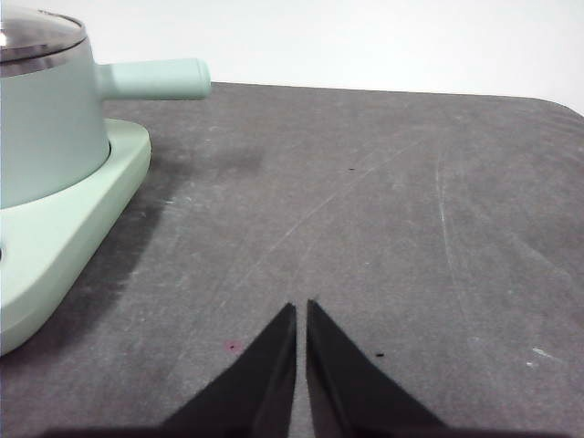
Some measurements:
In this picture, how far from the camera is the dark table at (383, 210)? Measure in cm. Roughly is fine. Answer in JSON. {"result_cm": 39}
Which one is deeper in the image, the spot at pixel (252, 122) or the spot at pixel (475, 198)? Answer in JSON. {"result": "spot at pixel (252, 122)"}
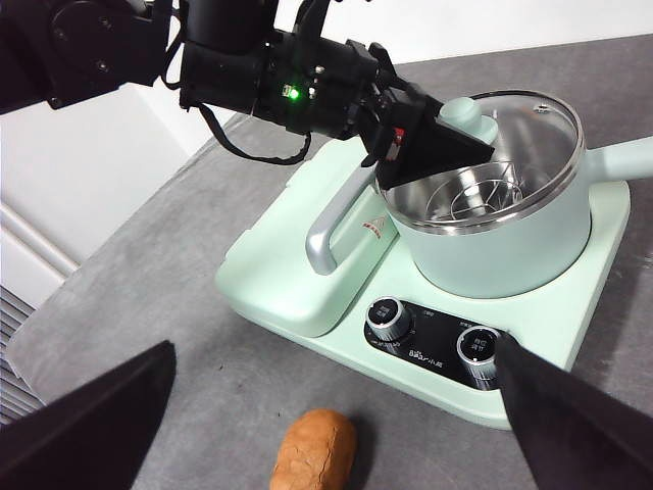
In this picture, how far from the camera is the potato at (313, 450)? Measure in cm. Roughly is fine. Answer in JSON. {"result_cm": 36}
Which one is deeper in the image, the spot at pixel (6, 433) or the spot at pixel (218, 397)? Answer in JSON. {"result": "spot at pixel (218, 397)"}
